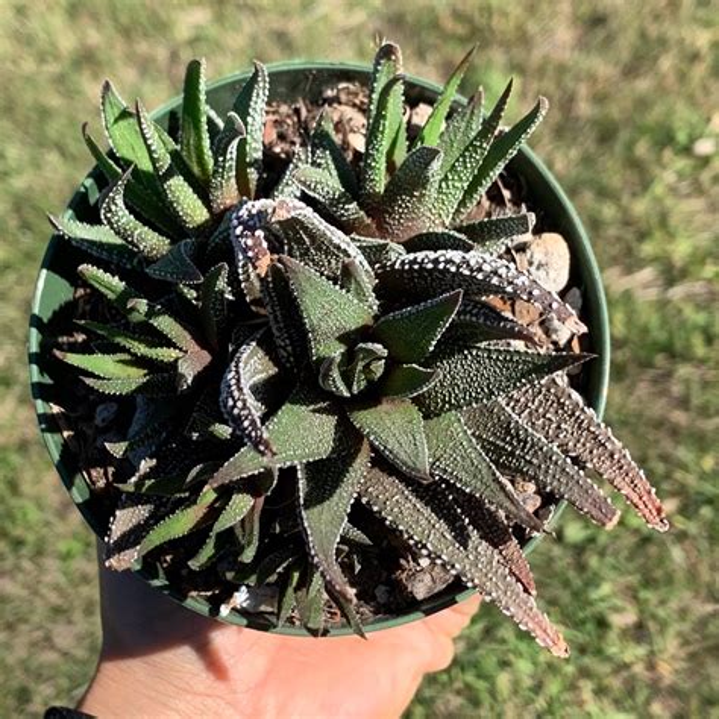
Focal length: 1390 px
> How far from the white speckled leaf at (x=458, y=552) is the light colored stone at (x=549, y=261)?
about 9.8 cm
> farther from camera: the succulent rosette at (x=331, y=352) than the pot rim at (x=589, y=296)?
no
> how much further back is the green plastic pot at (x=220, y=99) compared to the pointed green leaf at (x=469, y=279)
about 9.8 cm
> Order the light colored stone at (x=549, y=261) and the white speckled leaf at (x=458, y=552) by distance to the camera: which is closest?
the white speckled leaf
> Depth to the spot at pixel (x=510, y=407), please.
about 31.5 cm
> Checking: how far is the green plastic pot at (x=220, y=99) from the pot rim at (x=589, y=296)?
about 11.6 cm
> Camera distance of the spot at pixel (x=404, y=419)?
about 29.8 cm
